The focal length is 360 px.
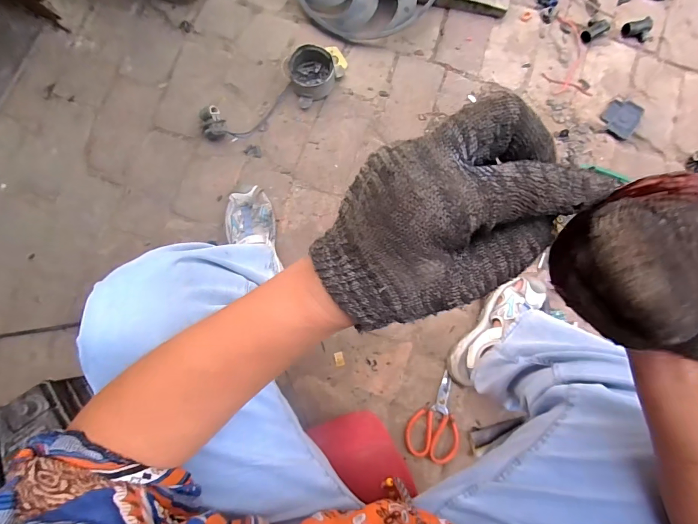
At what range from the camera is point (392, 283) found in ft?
0.550

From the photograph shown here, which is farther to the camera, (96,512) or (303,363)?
(303,363)

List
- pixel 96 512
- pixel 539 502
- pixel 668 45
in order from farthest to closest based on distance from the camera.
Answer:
pixel 668 45
pixel 539 502
pixel 96 512

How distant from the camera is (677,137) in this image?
0.867 m

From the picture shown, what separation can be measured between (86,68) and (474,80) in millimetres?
895

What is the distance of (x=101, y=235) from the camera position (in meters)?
0.807

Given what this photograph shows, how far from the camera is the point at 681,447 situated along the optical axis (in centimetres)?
22.7

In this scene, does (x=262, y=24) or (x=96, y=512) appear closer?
(x=96, y=512)

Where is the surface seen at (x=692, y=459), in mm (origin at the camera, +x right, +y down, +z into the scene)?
(214, 123, 224)

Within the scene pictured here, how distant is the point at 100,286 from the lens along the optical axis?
0.984 feet

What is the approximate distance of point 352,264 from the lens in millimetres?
177

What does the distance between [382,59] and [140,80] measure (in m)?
0.569

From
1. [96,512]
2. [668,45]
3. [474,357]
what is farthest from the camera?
[668,45]

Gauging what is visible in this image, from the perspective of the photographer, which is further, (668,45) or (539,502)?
(668,45)

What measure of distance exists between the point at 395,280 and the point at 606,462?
0.988 ft

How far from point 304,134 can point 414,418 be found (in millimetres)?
683

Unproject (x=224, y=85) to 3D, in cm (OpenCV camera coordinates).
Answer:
(-29.1, -41.1, 84.2)

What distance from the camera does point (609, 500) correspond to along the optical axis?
1.011 feet

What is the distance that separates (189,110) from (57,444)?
78.6 centimetres

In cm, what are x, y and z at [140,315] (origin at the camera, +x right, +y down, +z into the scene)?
(-16.5, 4.2, 28.6)

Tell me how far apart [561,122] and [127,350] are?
0.979 meters

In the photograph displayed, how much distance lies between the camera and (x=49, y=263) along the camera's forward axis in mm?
788

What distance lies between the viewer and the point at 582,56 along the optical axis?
88.8 centimetres
